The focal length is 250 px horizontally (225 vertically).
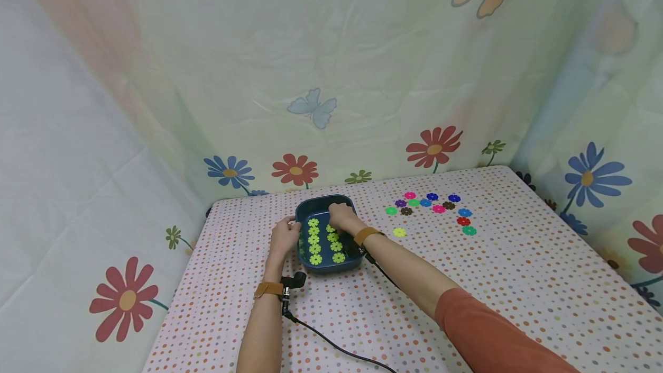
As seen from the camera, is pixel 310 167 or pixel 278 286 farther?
pixel 310 167

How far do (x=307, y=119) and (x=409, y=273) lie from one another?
46.8cm

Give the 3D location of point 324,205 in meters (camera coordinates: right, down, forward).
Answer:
(-0.022, 0.065, 0.772)

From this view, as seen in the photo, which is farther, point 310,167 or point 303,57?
point 310,167

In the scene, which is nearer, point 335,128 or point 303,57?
point 303,57

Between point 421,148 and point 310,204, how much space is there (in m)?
0.383

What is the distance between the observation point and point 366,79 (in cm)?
59.4

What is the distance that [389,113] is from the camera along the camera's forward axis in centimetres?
66.8

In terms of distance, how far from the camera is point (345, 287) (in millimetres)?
590

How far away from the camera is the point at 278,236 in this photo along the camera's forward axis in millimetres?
595

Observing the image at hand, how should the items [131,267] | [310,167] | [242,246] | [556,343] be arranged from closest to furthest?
[556,343] → [131,267] → [242,246] → [310,167]

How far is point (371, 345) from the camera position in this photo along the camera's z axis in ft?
1.628

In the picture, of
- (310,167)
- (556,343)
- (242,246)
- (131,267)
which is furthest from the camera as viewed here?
(310,167)

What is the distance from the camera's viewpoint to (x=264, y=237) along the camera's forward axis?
74.7 centimetres

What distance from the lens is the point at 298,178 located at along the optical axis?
0.845 m

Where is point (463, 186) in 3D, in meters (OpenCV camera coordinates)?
(0.402, 0.001, 0.790)

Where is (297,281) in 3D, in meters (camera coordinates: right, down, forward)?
(-0.075, 0.229, 0.543)

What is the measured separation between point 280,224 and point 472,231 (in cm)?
49.3

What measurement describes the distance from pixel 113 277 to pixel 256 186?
1.538 feet

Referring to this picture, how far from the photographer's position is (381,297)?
1.852 ft

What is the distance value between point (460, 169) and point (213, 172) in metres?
0.815

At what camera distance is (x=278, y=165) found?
2.588ft

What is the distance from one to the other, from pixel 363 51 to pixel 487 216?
56.2 cm
